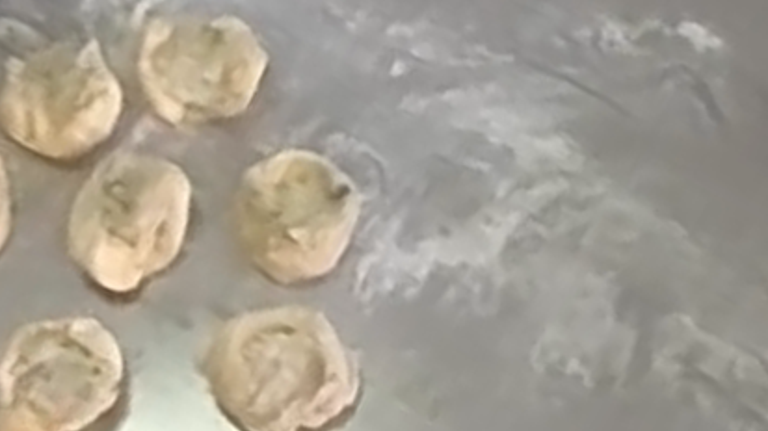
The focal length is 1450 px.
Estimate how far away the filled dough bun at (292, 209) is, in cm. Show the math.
Edges: (298, 149), (298, 285)
Actual span ≈ 5.7 cm
Span in pixels = 285 − 149 = 136 px
Depth = focal length × actual span ÷ span in pixels = 1450 × 5.7 ÷ 136 = 60.8 cm
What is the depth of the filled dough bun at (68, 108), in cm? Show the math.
Edges: (0, 100), (123, 100)
Actual span ≈ 5.4 cm
Span in pixels = 123 − 0 = 123 px
Depth = focal length × actual span ÷ span in pixels = 1450 × 5.4 ÷ 123 = 63.7 cm
